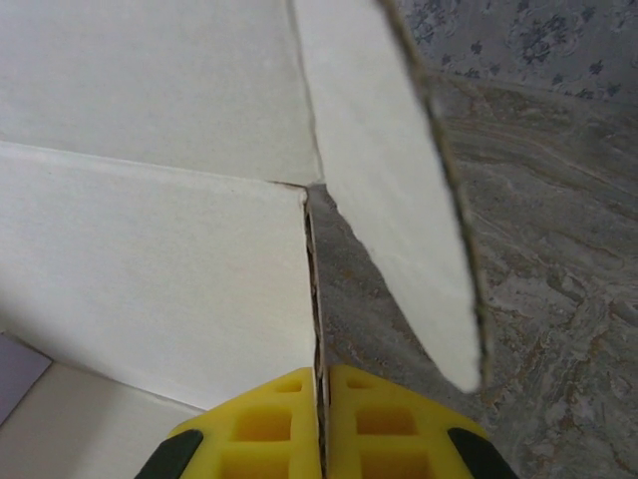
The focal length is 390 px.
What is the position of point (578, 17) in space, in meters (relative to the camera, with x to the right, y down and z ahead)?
(0.237, -0.204, 0.354)

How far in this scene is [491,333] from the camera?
0.249m

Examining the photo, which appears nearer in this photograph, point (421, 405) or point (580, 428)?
point (421, 405)

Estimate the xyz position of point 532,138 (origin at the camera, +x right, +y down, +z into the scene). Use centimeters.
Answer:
(19.2, -9.2, 34.9)

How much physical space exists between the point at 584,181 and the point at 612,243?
0.205 ft

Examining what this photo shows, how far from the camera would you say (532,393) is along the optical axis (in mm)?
228

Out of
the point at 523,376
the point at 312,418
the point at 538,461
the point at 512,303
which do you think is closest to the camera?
the point at 312,418

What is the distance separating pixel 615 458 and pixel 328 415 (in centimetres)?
22.8

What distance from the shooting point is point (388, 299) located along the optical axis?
26.4 centimetres

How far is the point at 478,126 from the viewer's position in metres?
0.360

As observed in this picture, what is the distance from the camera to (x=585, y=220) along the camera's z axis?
0.975 feet

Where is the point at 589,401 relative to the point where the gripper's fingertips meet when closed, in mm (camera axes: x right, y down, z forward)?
(156, 59, 131)

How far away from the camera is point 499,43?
394 mm

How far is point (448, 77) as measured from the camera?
40.6 cm

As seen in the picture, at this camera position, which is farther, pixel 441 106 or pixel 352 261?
pixel 441 106

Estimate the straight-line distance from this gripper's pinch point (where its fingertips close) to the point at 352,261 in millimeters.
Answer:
191

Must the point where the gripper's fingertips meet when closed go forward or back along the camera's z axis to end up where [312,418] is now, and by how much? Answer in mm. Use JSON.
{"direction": "back", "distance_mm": 26}

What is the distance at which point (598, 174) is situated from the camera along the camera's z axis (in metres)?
0.323

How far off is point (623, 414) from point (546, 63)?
334mm

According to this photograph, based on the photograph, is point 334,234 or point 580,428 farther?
point 334,234

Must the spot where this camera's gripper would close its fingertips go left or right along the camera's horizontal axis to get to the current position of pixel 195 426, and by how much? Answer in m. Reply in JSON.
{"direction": "left", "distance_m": 0.022}

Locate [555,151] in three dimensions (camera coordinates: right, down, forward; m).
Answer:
(0.207, -0.078, 0.340)

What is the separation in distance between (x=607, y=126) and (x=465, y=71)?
0.496 feet

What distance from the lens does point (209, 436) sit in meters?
0.062

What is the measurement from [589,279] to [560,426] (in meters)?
0.106

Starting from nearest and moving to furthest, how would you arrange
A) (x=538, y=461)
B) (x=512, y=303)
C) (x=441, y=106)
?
(x=538, y=461) < (x=512, y=303) < (x=441, y=106)
